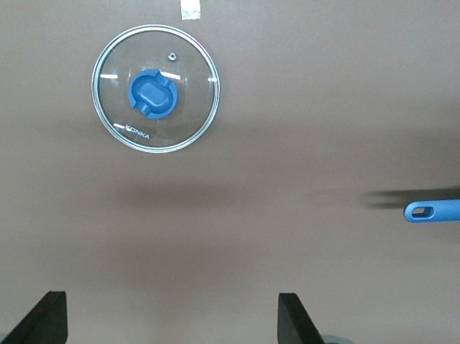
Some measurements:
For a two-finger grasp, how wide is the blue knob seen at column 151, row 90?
0.061 m.
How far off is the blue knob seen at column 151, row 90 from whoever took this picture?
0.445 m.
